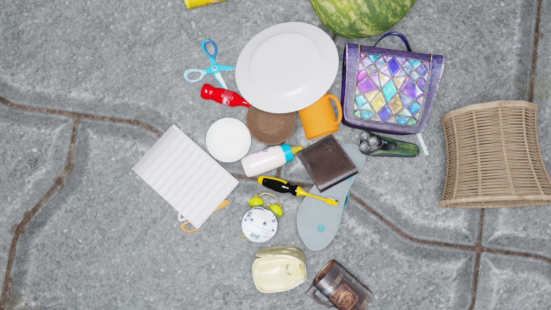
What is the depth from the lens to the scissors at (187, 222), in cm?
91.9
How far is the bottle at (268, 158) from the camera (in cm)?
91.1
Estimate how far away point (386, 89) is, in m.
0.818
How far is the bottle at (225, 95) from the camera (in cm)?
92.7
